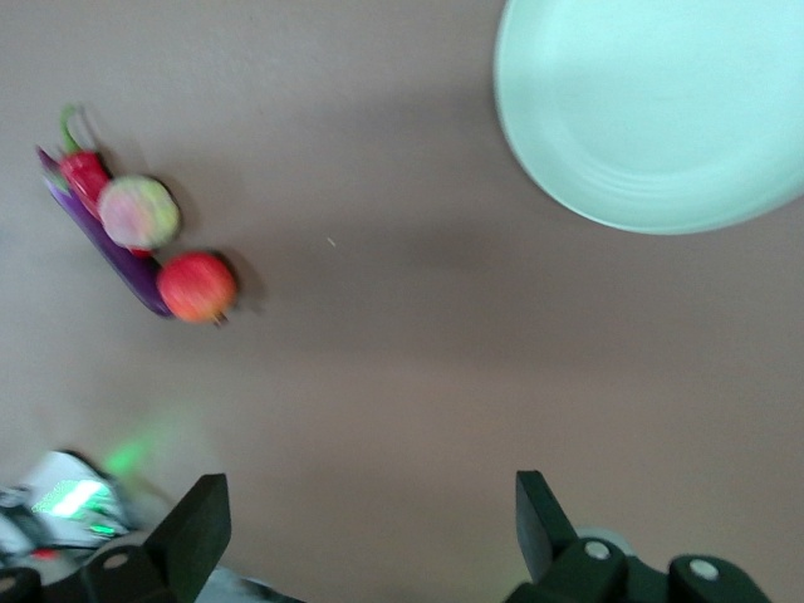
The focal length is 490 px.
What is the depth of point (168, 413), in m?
0.785
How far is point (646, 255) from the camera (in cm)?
38.2
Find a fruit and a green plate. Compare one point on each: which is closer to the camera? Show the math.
Fruit: at (196, 285), depth ≈ 52.2 cm
Green plate: at (651, 113), depth ≈ 33.3 cm
Comparison: 33.3 < 52.2
Closer to the camera: green plate
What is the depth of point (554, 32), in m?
0.330
